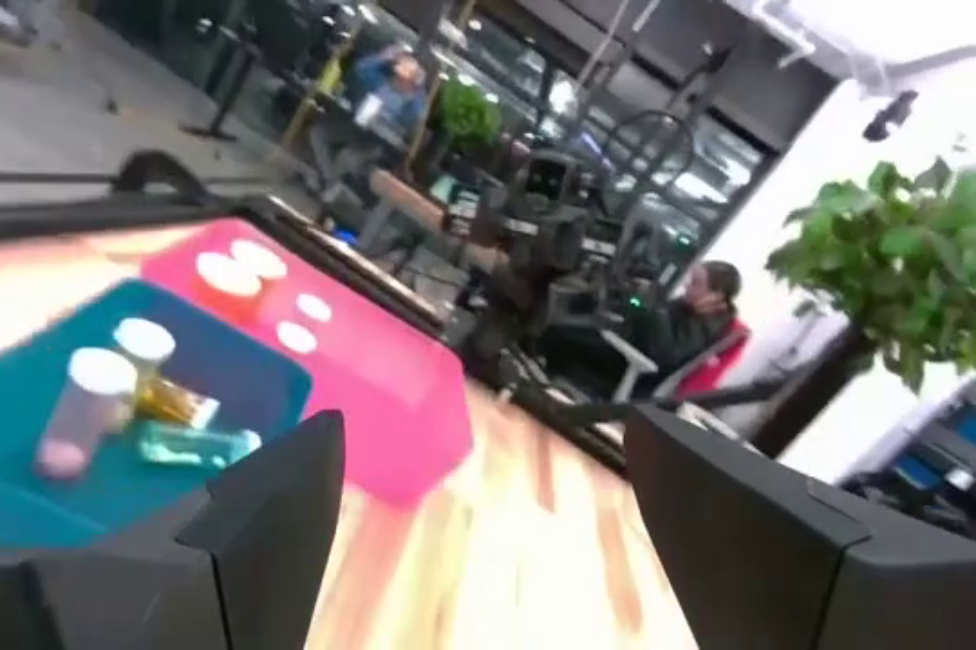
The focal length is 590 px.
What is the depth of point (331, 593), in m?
0.320
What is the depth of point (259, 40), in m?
3.539
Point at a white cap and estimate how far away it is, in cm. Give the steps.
Pixel: (143, 336)
Opposite edges: (118, 327), (172, 353)
Apparent span = sqrt((172 - 118)^2 + (353 - 327)^2) = 60 px
True span: about 3.0 cm
Depth = focal length * true span / apparent span = 590 * 3.0 / 60 = 29.5 cm
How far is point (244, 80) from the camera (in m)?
3.872
